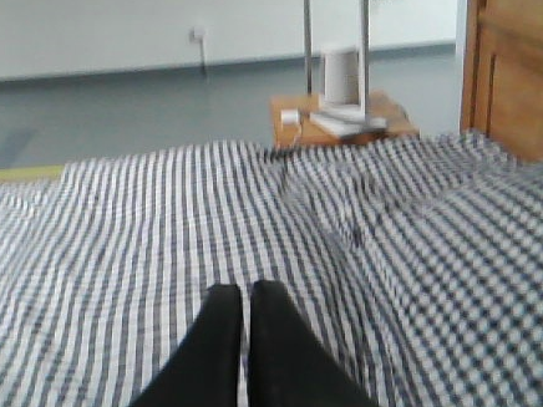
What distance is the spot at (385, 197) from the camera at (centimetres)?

I'd estimate 117.0cm.

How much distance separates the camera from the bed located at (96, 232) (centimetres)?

I'd say 110.9cm.

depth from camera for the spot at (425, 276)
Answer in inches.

Its depth is about 34.2in.

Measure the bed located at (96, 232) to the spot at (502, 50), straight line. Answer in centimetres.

Estimated: 93.8cm.

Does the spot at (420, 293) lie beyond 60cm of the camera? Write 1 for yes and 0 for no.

1

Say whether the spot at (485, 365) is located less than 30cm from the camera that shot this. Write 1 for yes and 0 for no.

0

